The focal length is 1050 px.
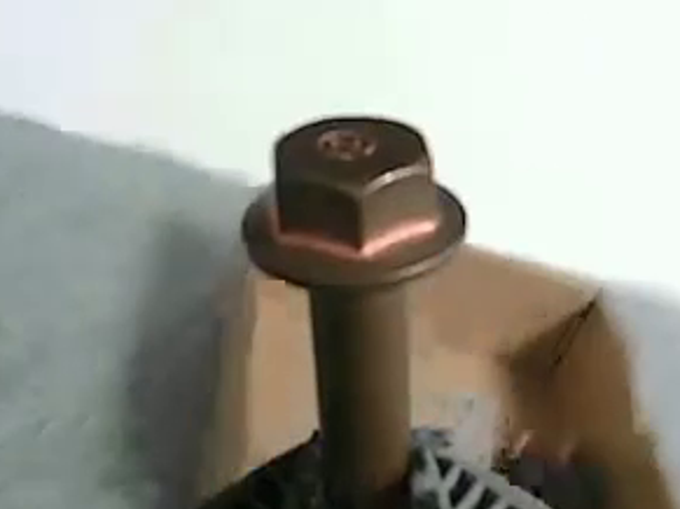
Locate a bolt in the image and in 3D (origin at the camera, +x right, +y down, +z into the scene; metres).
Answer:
(361, 260), at (0.002, 0.001, 0.099)

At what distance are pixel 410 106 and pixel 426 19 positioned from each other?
0.137ft

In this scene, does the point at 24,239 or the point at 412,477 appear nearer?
the point at 412,477

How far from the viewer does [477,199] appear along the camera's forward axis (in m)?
0.529

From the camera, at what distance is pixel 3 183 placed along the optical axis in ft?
1.471

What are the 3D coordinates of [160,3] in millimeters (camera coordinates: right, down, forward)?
(-76, -106, 462)

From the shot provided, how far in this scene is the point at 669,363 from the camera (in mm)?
536

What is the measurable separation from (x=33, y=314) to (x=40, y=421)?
0.182 ft

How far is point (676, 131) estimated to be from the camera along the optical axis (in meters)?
0.523

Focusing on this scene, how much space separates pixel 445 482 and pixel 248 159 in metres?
0.401

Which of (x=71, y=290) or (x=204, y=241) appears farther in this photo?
(x=204, y=241)

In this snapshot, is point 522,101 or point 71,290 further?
point 522,101

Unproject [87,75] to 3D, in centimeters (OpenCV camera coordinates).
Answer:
(-11.0, -7.8, 47.6)

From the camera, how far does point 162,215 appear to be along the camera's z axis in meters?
0.472

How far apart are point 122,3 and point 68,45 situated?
0.031 metres

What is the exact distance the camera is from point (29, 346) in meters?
0.373

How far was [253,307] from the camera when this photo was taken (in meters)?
0.368

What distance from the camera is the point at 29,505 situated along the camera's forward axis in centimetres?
31.5
